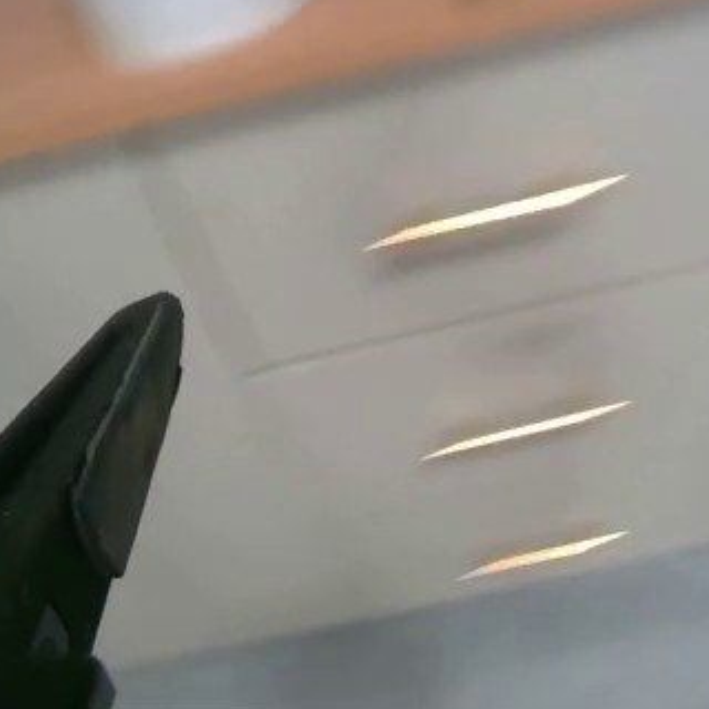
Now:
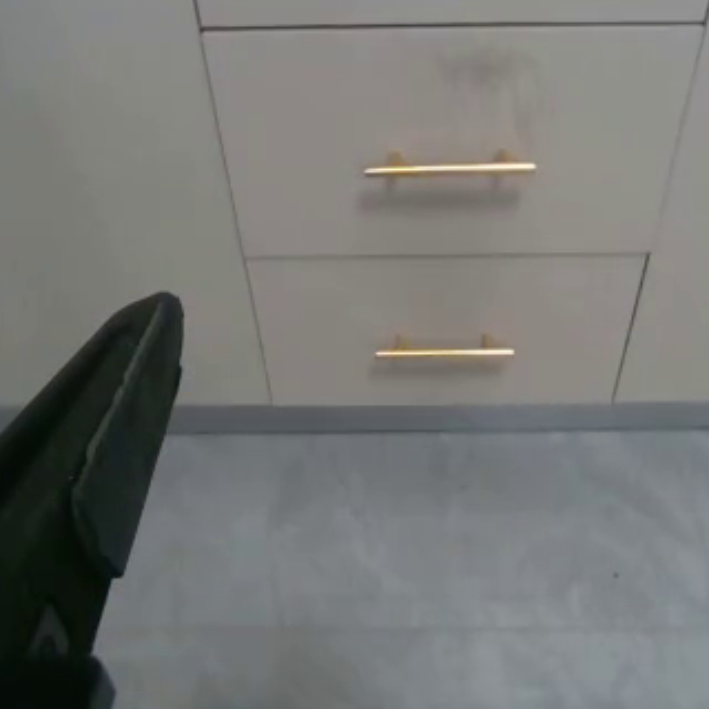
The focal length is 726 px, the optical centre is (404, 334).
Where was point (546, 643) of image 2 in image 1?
out of view
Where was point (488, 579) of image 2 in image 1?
out of view
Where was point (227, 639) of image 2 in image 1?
out of view
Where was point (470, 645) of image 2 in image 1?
out of view
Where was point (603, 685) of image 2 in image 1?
out of view
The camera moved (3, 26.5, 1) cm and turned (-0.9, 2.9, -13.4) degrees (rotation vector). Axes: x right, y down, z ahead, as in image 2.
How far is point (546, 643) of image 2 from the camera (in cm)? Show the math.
Same point in image 1: out of view, so can't triangulate
Estimated depth ≈ 71.8 cm
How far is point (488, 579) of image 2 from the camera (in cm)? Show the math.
Same point in image 1: out of view, so can't triangulate
Estimated depth ≈ 76.6 cm
